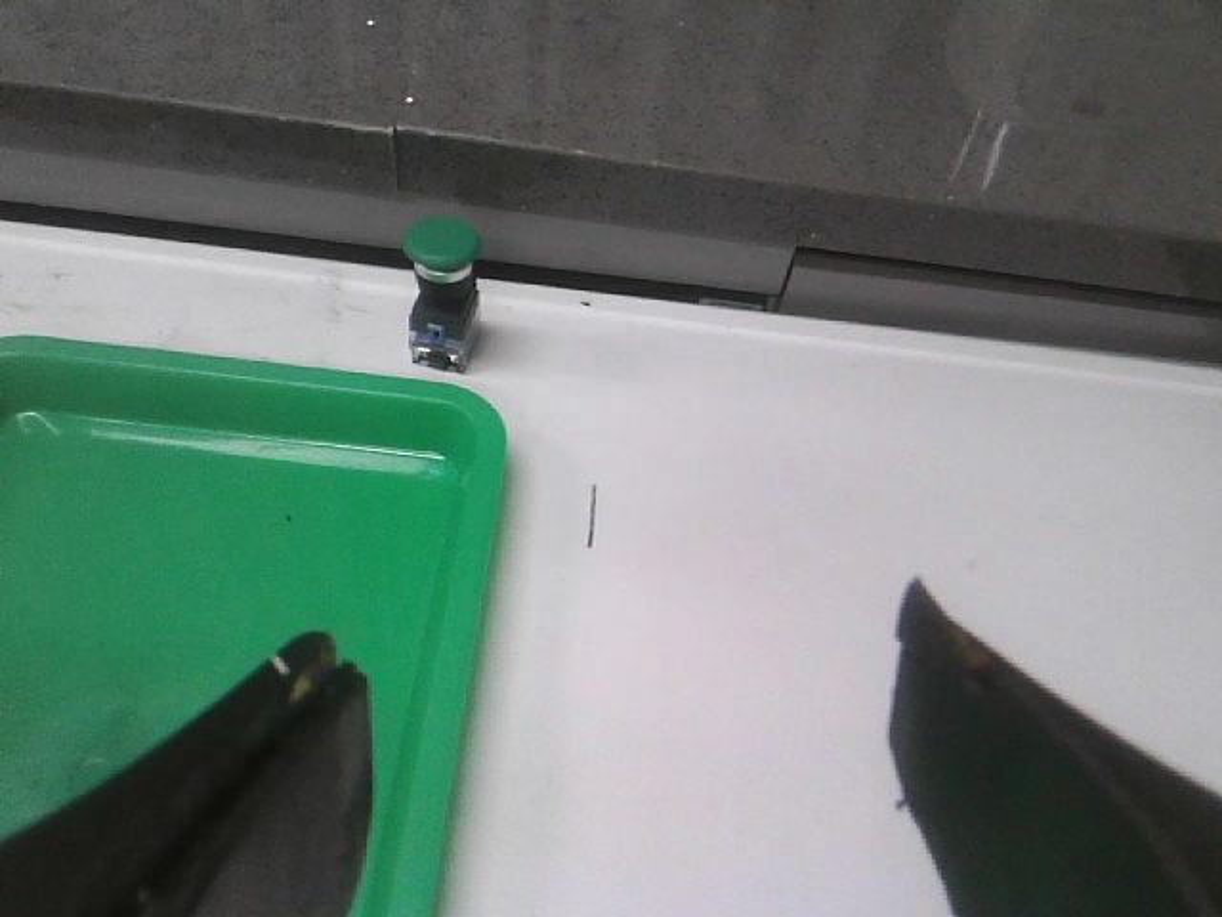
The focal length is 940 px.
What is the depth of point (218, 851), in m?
0.079
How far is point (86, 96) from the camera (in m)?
0.482
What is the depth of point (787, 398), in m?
0.532
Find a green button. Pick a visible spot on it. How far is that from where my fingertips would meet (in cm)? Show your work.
Where the fingertips would meet: pixel (629, 694), depth: about 11.7 cm
Green button: pixel (443, 243), depth: about 46.5 cm
Ahead = object depth - fingertip depth = 46.5 - 11.7 = 34.8 cm
Right of the fingertips: about -8.3 cm
Down from the fingertips: about -12.7 cm
Distance = sqrt(ahead^2 + right^2 + down^2) = sqrt(34.8^2 + (-8.3)^2 + (-12.7)^2) = 38.0 cm
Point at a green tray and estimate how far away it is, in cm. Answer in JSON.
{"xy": [205, 507], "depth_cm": 43.3}
